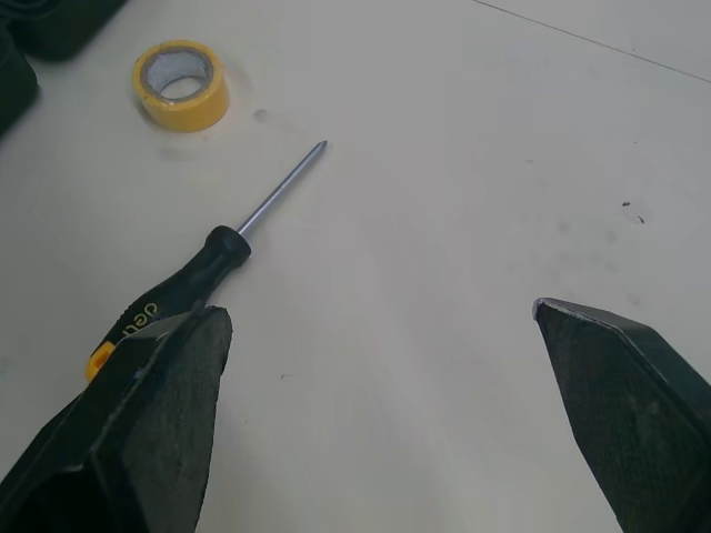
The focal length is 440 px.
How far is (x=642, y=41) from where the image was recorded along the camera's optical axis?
28.0cm

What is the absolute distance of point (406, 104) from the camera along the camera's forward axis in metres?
0.247

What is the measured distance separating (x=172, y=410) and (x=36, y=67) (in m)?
0.267

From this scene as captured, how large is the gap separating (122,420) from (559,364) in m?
0.080

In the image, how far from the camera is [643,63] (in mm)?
272

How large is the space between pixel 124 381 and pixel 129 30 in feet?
0.884

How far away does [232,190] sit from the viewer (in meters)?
0.221

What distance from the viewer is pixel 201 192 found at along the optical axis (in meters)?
0.219

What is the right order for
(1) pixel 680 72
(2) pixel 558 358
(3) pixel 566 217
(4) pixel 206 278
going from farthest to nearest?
(1) pixel 680 72 > (3) pixel 566 217 > (4) pixel 206 278 > (2) pixel 558 358

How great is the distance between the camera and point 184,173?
8.76 inches

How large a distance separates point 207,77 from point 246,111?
1.07 inches

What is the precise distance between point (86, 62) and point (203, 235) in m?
0.134

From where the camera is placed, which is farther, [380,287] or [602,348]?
[380,287]

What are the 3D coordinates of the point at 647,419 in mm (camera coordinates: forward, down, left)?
(63, 22, -42)

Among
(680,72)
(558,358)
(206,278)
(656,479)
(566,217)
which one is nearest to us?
(656,479)

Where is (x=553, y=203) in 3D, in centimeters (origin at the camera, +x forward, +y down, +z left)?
(22.9, -3.4, -10.4)

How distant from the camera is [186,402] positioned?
7.2 centimetres

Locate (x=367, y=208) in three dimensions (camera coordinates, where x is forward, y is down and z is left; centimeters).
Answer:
(22.1, -3.0, -0.5)

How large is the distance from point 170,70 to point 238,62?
38 millimetres

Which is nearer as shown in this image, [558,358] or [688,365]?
[688,365]

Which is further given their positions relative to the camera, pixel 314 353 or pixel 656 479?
pixel 314 353

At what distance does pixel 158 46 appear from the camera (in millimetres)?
232

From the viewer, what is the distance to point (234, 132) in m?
0.233
